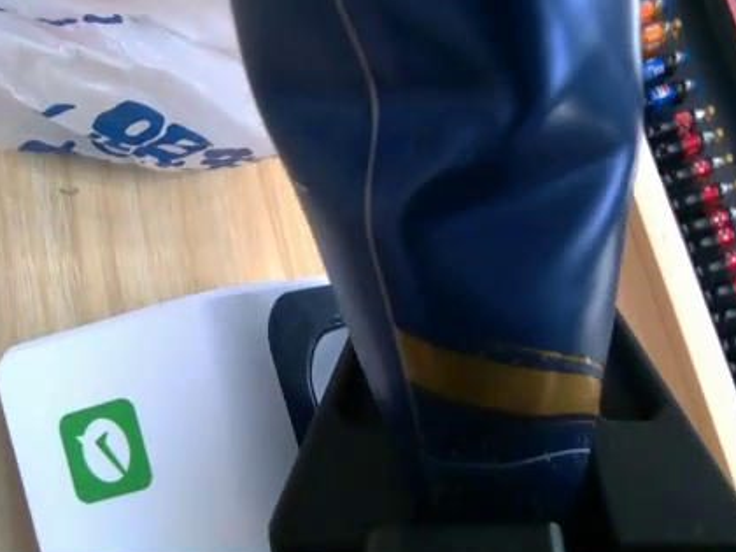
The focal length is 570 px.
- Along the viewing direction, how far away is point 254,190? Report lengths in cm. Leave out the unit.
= 25.9
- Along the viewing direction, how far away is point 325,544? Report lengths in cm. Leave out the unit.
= 6.5
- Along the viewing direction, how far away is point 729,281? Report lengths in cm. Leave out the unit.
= 209.1
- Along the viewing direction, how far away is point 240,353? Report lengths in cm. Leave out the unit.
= 11.7
